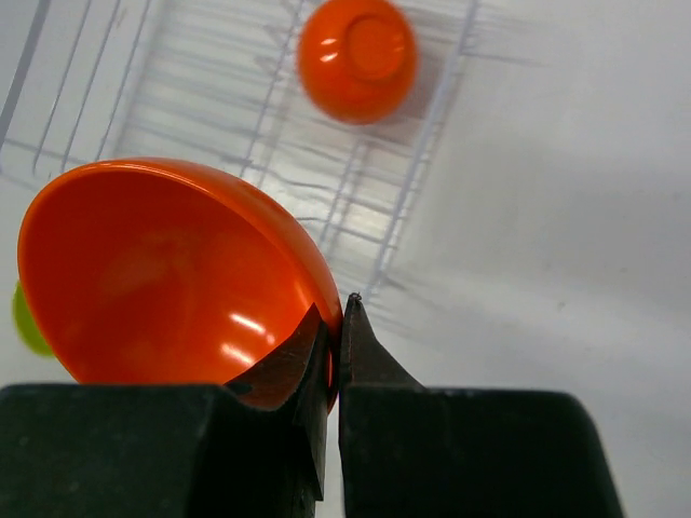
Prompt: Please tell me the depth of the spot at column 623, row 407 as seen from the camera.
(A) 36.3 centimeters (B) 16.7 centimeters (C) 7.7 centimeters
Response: A

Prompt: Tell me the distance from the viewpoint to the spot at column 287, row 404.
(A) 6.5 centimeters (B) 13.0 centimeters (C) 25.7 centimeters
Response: A

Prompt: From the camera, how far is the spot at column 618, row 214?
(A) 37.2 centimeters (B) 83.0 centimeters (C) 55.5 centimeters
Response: A

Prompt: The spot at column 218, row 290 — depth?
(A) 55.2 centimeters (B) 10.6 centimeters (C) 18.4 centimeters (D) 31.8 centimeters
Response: C

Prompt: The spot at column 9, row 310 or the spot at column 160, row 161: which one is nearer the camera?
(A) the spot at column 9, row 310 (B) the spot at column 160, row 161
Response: B

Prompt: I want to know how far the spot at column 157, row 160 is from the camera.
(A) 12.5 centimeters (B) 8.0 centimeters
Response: A

